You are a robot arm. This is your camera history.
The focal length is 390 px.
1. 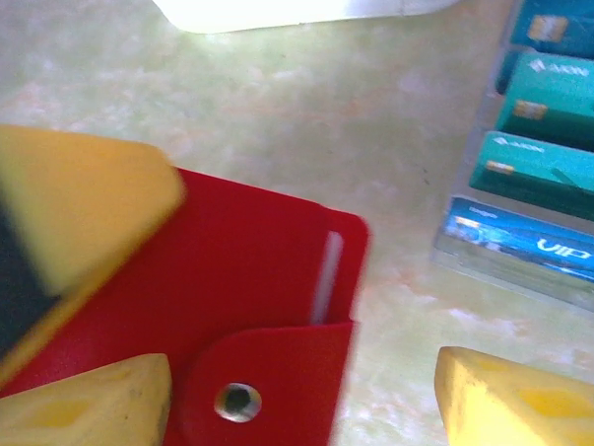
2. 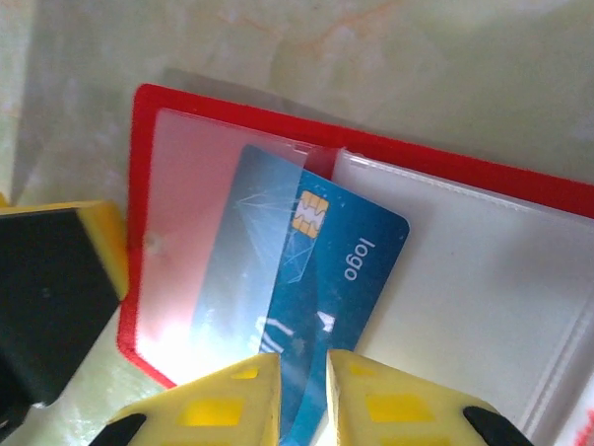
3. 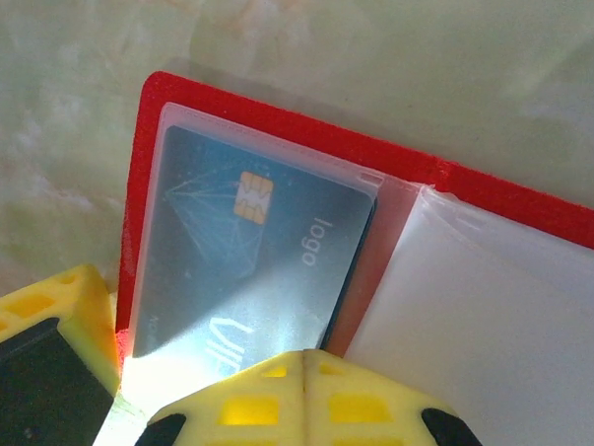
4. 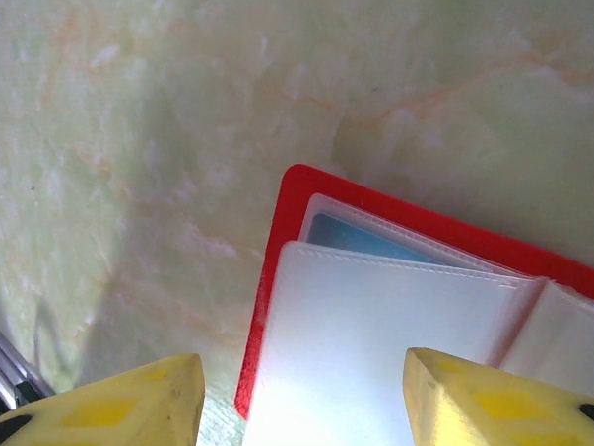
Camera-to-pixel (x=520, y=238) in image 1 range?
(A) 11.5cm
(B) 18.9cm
B
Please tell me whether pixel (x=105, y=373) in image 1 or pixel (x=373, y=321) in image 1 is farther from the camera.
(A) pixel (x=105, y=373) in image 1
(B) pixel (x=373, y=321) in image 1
B
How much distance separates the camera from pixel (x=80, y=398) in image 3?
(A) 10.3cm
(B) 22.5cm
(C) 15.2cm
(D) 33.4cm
A
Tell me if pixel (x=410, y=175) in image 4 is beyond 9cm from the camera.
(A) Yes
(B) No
A
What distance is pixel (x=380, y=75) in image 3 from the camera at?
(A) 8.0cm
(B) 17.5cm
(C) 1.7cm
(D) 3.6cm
A
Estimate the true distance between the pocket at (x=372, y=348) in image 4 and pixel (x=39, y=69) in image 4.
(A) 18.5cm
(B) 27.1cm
B
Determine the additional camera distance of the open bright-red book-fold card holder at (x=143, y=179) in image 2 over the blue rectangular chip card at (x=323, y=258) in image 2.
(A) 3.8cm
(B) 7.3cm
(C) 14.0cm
A
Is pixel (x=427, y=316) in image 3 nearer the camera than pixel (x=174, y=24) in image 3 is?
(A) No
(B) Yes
B
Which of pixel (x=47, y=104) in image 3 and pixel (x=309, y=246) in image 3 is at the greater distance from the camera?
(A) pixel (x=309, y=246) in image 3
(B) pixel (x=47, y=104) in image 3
B
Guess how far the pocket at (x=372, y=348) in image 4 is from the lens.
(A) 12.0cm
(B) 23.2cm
A
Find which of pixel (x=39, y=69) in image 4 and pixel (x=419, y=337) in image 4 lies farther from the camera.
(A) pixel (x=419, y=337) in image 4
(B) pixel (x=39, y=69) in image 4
B
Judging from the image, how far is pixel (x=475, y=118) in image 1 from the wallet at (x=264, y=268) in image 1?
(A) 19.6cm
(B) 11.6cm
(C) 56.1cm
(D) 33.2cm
A
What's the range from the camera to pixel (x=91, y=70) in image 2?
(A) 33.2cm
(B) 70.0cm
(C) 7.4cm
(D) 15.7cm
D
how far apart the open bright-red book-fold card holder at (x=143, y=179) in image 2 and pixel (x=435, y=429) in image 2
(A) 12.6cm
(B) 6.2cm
A
